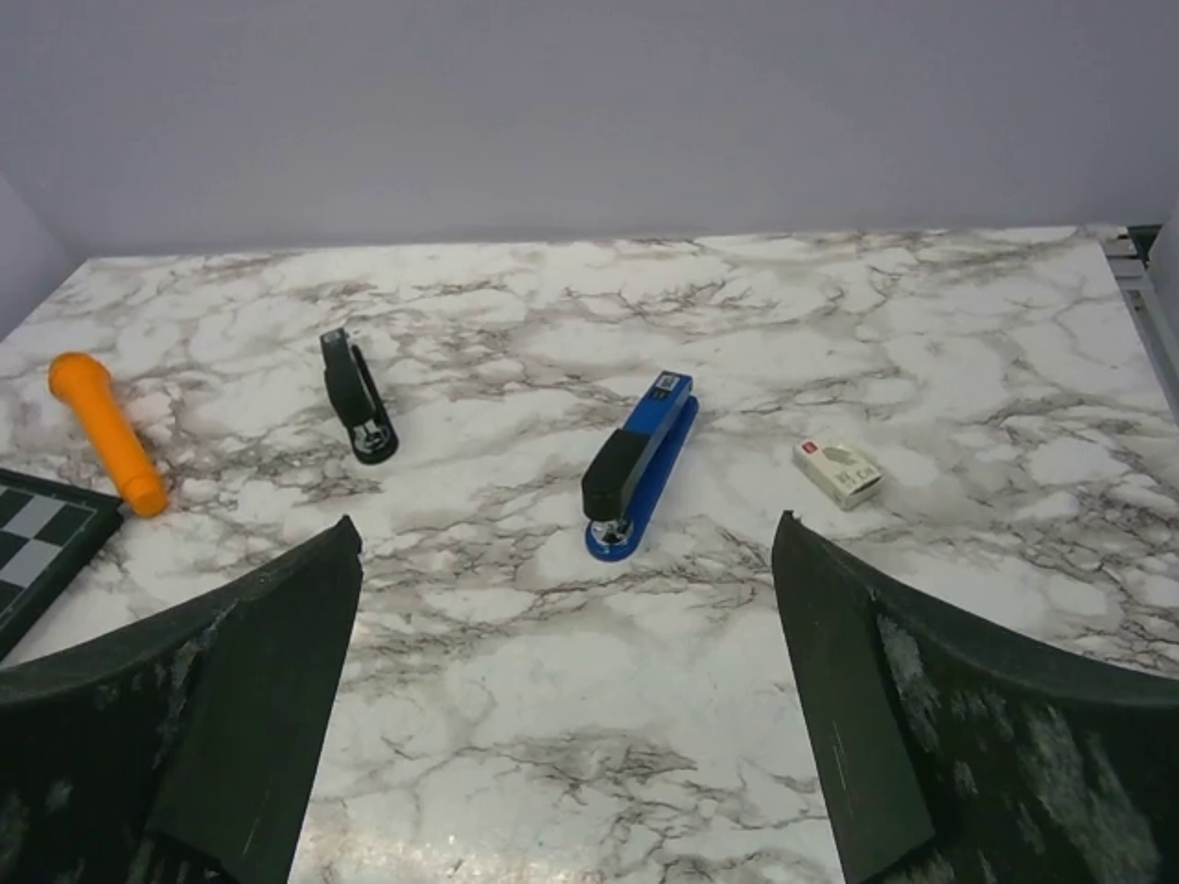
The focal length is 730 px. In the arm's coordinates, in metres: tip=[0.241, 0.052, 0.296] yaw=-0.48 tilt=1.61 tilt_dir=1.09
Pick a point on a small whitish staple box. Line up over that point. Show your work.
Small whitish staple box: pixel (833, 465)
Where the gripper would land: (679, 869)
Error right in the image: about 0.125 m
Error up in the image: about 0.232 m
Image right, in the arm's axes = (cos(yaw), sin(yaw)) = (cos(-0.48), sin(-0.48)) = (0.887, -0.462)
Image up, in the arm's axes = (-sin(yaw), cos(yaw)) = (0.462, 0.887)
Move = error right * image right + error up * image up = 0.125 * (0.887, -0.462) + 0.232 * (0.462, 0.887) = (0.218, 0.148) m
Target = tip + move = (0.241, 0.052) + (0.218, 0.148) = (0.459, 0.200) m
Distance to move = sqrt(0.218^2 + 0.148^2) = 0.263 m
Lined up already (within 0.02 m)? 0.263 >= 0.02, so no
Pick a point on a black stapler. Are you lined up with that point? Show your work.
Black stapler: pixel (354, 395)
Where the gripper would land: (679, 869)
Error right in the image: about -0.213 m
Error up in the image: about 0.312 m
Image right, in the arm's axes = (cos(yaw), sin(yaw)) = (cos(-0.48), sin(-0.48)) = (0.887, -0.462)
Image up, in the arm's axes = (-sin(yaw), cos(yaw)) = (0.462, 0.887)
Move = error right * image right + error up * image up = -0.213 * (0.887, -0.462) + 0.312 * (0.462, 0.887) = (-0.045, 0.375) m
Target = tip + move = (0.241, 0.052) + (-0.045, 0.375) = (0.196, 0.427) m
Distance to move = sqrt((-0.045)^2 + 0.375^2) = 0.378 m
Lined up (within 0.02 m)? 0.378 >= 0.02, so no
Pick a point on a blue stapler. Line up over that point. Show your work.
Blue stapler: pixel (623, 479)
Where the gripper would land: (679, 869)
Error right in the image: about -0.012 m
Error up in the image: about 0.203 m
Image right, in the arm's axes = (cos(yaw), sin(yaw)) = (cos(-0.48), sin(-0.48)) = (0.887, -0.462)
Image up, in the arm's axes = (-sin(yaw), cos(yaw)) = (0.462, 0.887)
Move = error right * image right + error up * image up = -0.012 * (0.887, -0.462) + 0.203 * (0.462, 0.887) = (0.083, 0.186) m
Target = tip + move = (0.241, 0.052) + (0.083, 0.186) = (0.324, 0.238) m
Distance to move = sqrt(0.083^2 + 0.186^2) = 0.204 m
Lined up already (within 0.02 m)? 0.204 >= 0.02, so no
